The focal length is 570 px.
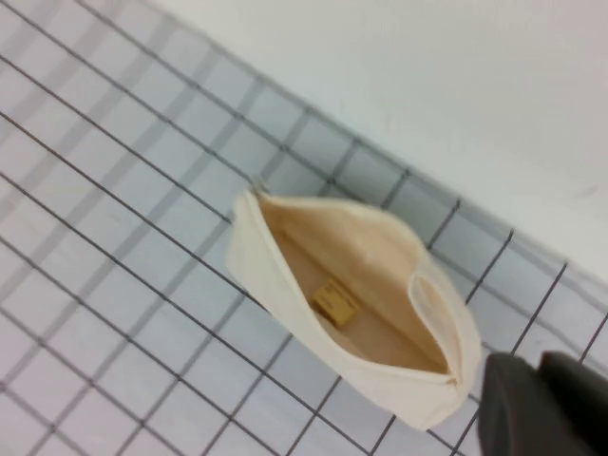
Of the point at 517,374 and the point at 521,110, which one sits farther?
the point at 521,110

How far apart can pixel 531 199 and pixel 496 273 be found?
0.082m

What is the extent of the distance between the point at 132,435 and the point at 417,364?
0.226 m

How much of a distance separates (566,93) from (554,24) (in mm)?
53

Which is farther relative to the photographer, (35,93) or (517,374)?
(35,93)

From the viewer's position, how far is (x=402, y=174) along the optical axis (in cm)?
52.6

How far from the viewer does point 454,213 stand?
1.717ft

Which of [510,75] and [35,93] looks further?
[35,93]

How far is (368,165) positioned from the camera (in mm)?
531

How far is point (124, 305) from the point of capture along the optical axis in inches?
18.68

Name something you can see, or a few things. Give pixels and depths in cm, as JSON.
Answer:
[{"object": "eraser", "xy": [334, 304], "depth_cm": 45.8}]

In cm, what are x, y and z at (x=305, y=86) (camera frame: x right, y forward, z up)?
(0.9, 52.6, 13.6)

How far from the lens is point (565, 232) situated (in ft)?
1.546

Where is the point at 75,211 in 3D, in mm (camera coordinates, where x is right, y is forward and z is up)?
(-191, 500, 20)

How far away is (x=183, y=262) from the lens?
0.490 metres

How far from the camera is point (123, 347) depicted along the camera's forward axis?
1.519 feet

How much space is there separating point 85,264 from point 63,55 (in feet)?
0.692

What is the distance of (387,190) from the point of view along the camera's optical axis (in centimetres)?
52.8
